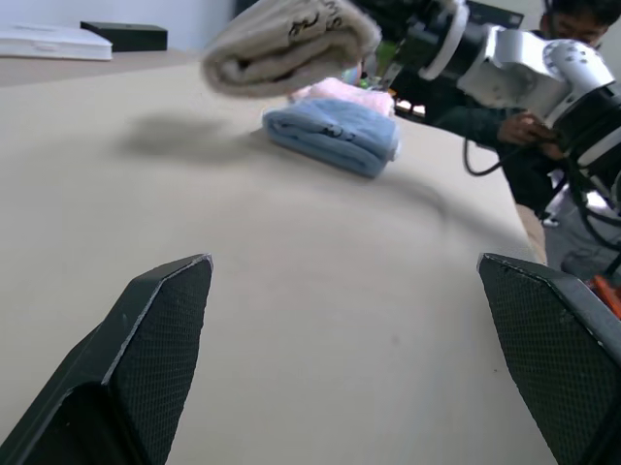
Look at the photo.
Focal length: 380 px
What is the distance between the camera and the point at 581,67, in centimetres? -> I'd estimate 31.5 centimetres.
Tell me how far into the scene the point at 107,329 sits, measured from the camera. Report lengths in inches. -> Somewhere near 2.5 inches.
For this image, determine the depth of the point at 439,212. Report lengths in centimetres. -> Somewhere near 38.2 centimetres.
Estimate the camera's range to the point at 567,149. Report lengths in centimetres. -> Somewhere near 33.4 centimetres.
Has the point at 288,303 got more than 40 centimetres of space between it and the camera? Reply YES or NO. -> NO.
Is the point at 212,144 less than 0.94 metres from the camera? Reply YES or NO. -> YES.
